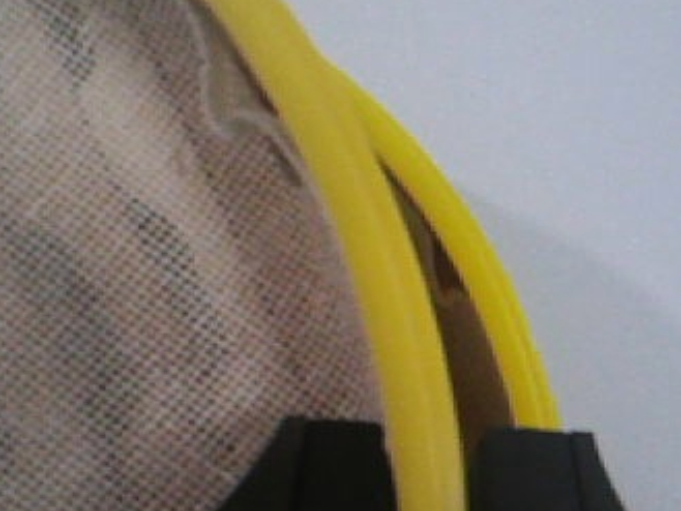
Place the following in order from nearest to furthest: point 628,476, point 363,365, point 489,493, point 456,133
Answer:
point 489,493 < point 363,365 < point 628,476 < point 456,133

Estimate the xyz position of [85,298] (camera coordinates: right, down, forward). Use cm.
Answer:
(-3.5, 0.6, 14.6)

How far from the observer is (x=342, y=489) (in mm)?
100

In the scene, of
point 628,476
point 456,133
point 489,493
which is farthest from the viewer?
point 456,133

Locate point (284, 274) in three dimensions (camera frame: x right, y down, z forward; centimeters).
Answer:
(-0.8, 0.3, 14.2)

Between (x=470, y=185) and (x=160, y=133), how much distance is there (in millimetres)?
100

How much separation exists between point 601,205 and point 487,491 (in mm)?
139

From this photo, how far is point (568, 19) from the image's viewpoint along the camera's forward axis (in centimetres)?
23.5

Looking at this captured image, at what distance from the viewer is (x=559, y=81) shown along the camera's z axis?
0.233m

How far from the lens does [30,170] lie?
0.148 m

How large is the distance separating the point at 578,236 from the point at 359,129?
129 mm

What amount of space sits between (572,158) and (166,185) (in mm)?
114

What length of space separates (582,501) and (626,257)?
0.436 ft

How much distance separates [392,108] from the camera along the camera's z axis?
0.776ft

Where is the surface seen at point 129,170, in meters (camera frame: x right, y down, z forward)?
(-0.029, -0.012, 0.146)

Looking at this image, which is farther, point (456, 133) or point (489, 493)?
point (456, 133)

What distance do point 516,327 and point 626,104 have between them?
104 mm

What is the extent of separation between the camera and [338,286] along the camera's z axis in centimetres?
14.1

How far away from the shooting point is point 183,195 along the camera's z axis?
0.476 ft

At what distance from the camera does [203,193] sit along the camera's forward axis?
0.145 metres

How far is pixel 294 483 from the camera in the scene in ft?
0.328

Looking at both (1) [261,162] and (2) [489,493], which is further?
(1) [261,162]

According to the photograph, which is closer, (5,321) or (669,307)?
(5,321)
